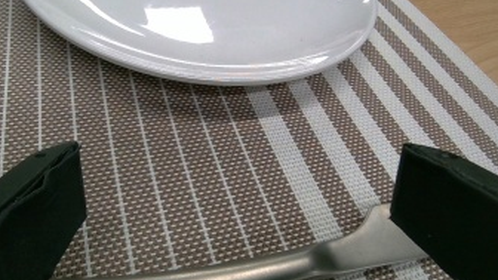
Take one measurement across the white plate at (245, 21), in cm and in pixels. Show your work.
Actual size ≈ 15.8 cm
Edge pixels: (45, 22), (374, 22)
Apparent size = 374 - 45 = 329 px
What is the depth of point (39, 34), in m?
0.154
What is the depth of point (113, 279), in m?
0.095
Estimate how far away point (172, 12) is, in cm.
17.3
